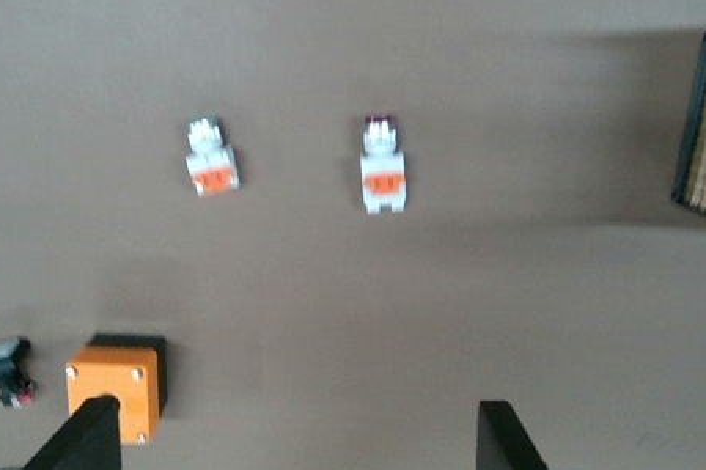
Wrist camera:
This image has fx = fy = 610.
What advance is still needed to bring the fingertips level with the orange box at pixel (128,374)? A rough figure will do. 360 mm
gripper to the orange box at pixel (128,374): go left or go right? Left
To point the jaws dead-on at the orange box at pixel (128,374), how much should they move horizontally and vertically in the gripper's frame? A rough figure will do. Left by 174 mm, down by 119 mm
